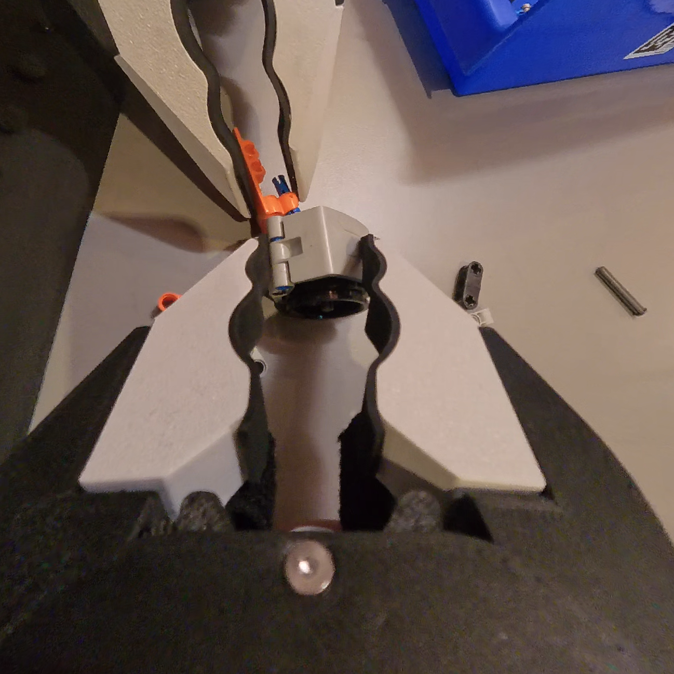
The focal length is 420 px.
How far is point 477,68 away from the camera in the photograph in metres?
0.176

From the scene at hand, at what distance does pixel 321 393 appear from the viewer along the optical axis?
0.169m

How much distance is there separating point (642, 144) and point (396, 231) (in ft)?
0.619

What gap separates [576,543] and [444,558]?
0.066ft

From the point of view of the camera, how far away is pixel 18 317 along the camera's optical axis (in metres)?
0.125

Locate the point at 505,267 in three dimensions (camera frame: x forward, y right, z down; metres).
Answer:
(0.208, 0.082, -0.037)

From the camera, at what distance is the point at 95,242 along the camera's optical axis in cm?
14.7

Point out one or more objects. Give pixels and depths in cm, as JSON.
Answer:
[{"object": "chunky grey block", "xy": [312, 243], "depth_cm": 13.4}, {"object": "blue bin", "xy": [624, 23], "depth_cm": 18.7}]

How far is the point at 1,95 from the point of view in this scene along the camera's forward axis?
0.407 feet

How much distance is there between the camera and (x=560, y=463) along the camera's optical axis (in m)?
0.071

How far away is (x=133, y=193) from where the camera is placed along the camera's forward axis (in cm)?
15.4

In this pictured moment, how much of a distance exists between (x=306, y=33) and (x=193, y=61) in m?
0.034

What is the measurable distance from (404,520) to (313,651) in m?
0.020

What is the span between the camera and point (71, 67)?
0.443ft

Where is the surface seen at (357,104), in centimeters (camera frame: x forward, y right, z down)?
(19.3, 1.0, -11.6)
